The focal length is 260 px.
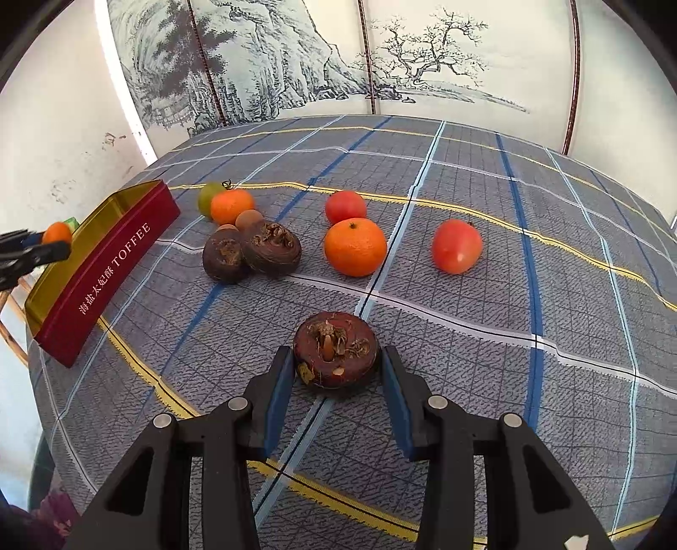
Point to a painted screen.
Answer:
[296, 63]

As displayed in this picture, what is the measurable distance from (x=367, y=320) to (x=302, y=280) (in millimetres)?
53

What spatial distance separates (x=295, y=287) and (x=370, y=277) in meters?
0.048

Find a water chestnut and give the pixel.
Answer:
[335,348]

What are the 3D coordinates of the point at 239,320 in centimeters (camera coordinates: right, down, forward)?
(-6.1, 2.0, 15.3)

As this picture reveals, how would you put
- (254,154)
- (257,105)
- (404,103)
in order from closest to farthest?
(254,154) → (404,103) → (257,105)

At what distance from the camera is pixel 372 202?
0.220 meters

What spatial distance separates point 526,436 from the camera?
52 millimetres

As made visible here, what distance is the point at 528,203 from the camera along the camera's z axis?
20.2 cm

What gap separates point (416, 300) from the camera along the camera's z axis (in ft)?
0.482

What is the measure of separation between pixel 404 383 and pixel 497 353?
0.224ft

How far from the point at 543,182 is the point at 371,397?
32.4 cm

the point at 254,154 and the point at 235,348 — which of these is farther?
the point at 254,154

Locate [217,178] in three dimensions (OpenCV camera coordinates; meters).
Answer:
(-0.171, -0.155, 0.321)

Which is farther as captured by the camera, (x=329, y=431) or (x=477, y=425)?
(x=329, y=431)

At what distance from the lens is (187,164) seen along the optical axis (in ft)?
1.381

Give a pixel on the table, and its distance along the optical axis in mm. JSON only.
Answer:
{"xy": [466, 338], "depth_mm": 127}

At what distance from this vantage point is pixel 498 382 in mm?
107

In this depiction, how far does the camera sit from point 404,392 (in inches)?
3.24

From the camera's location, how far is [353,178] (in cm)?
25.4
